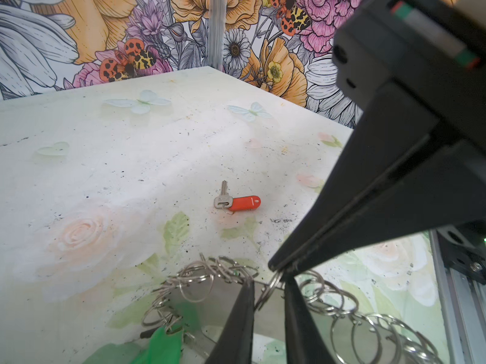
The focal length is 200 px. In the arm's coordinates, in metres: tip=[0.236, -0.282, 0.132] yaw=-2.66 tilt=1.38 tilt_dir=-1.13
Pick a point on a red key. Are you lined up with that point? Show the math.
Red key: pixel (238, 202)
Where the gripper would land if it went straight down: (268, 293)
Offset right in the picture ≈ -0.019 m
Offset up in the picture ≈ 0.161 m
Picture right, in the arm's axes = (cos(yaw), sin(yaw)) = (cos(-2.66), sin(-2.66)) = (-0.886, -0.463)
Picture up, in the arm's axes = (-sin(yaw), cos(yaw)) = (0.463, -0.886)
Move = offset right × picture right + offset up × picture up = -0.019 × (-0.886, -0.463) + 0.161 × (0.463, -0.886) = (0.091, -0.134) m
Goal = tip + move = (0.236, -0.282) + (0.091, -0.134) = (0.327, -0.416) m
Distance to move = √(0.091² + (-0.134)²) = 0.162 m
Lined up (within 0.02 m)? 0.162 ≥ 0.02, so no
